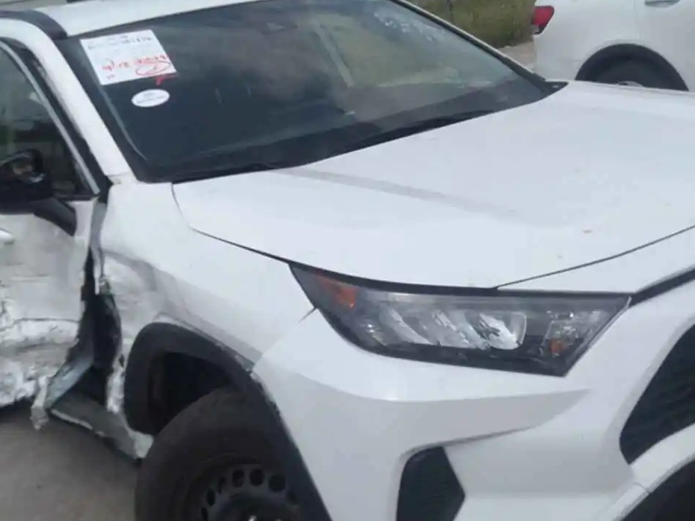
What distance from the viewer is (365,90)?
3.69m

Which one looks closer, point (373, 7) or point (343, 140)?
point (343, 140)

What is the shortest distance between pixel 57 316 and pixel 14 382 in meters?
0.60

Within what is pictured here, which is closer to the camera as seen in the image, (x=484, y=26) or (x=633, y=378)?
(x=633, y=378)

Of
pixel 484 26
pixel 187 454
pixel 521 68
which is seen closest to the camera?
pixel 187 454

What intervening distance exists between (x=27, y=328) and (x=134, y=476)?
0.82 metres

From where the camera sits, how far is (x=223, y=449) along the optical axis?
2728mm

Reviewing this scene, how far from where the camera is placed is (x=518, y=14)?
54.3ft

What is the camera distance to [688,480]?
2318 mm

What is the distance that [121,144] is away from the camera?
326cm

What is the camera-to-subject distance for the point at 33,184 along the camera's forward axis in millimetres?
3284

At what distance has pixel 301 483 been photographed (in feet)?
8.13

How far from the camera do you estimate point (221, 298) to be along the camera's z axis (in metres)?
2.65

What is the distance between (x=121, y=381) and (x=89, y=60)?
3.44 feet

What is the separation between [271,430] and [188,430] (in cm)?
35

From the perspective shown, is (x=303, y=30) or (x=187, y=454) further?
(x=303, y=30)

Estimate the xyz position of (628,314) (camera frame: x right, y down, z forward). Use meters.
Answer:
(0.57, 0.11, 2.29)

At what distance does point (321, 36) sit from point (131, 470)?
1.78 meters

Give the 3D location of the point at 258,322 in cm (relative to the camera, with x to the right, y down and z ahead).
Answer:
(-20, 14, 254)

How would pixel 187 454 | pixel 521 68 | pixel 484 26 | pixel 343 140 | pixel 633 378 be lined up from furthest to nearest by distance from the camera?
pixel 484 26 > pixel 521 68 > pixel 343 140 > pixel 187 454 > pixel 633 378

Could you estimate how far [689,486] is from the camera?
2322mm

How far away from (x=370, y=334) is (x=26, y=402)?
8.90 ft

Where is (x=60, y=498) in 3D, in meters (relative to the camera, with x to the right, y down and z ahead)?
(-1.06, 0.88, 4.23)
